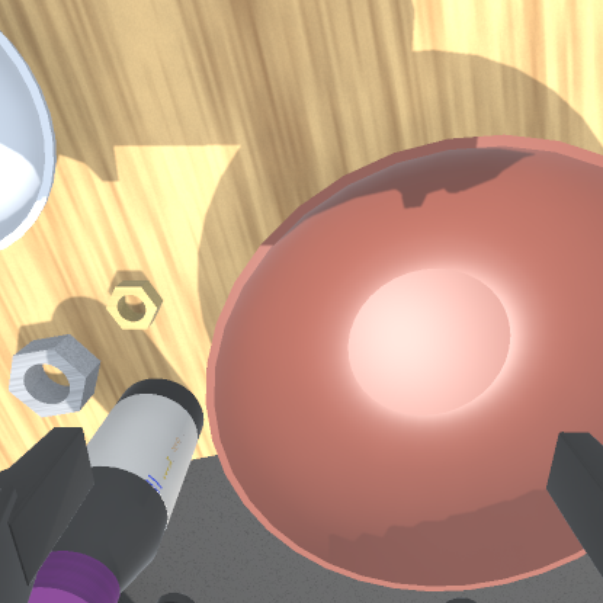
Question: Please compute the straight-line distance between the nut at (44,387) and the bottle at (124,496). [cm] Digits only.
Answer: 9

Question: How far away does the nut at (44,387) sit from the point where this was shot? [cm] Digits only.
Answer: 23

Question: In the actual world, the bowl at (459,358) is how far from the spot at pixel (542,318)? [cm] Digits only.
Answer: 4

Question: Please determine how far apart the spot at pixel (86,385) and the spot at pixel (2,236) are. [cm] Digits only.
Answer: 7

